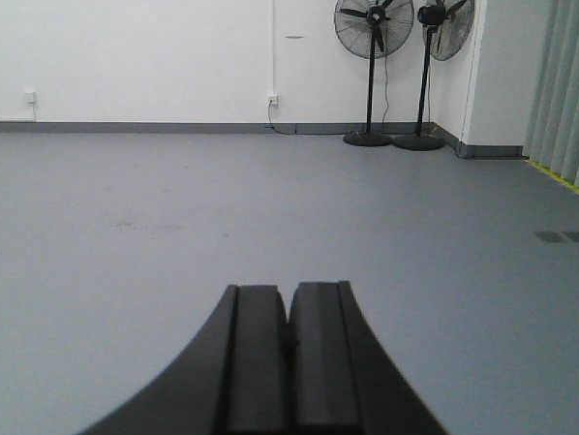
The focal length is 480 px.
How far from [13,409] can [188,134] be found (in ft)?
9.922

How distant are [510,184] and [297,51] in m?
1.937

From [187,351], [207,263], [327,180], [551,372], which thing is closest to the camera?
[187,351]

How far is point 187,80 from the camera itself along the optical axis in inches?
155.02

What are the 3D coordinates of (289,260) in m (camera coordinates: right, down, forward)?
(-0.004, 0.182, 2.052)

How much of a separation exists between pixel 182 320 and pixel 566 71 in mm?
2612

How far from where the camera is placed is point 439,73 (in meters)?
3.817

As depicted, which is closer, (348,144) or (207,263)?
(207,263)

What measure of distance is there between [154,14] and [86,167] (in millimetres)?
1398

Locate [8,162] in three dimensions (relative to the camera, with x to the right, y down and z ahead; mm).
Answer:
(-1976, -389, 3359)

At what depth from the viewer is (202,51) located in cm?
384.8

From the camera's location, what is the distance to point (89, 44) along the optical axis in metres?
3.844

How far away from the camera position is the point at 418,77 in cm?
386.7

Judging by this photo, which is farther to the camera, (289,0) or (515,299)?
(289,0)

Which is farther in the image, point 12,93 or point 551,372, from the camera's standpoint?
point 12,93

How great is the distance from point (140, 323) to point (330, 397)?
1.679m

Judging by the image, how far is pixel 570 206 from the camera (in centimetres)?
258.7

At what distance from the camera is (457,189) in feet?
9.337

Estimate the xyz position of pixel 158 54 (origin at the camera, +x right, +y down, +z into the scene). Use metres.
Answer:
(-1.073, -1.330, 3.864)

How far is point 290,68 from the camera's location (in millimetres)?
3882

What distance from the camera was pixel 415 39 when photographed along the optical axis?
12.305 feet

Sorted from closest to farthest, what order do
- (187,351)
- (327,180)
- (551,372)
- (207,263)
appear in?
1. (187,351)
2. (551,372)
3. (207,263)
4. (327,180)

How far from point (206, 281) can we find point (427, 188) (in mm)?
1545
